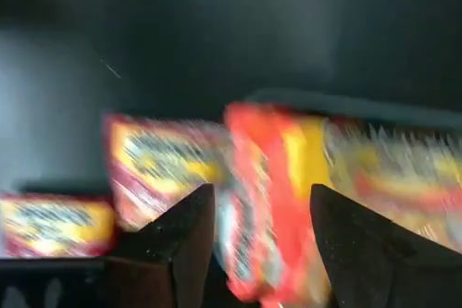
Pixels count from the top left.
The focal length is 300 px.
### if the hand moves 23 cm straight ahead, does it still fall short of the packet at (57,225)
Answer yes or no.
no

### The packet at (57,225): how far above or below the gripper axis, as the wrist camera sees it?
A correction of 12 cm down.

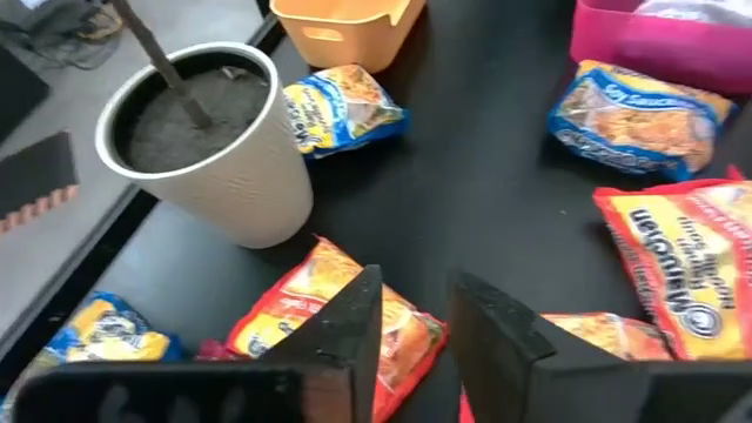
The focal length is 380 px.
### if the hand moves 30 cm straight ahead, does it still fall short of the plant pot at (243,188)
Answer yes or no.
no

